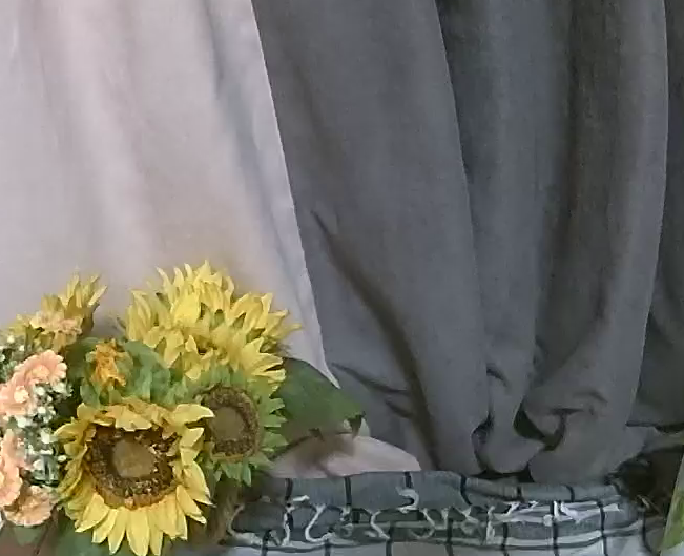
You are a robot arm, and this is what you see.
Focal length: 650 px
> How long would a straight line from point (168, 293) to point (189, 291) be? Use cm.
Roughly 1.9 cm.
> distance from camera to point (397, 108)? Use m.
Approximately 0.508 m.
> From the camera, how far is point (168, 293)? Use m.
It's about 0.462 m away.
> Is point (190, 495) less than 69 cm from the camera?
Yes.
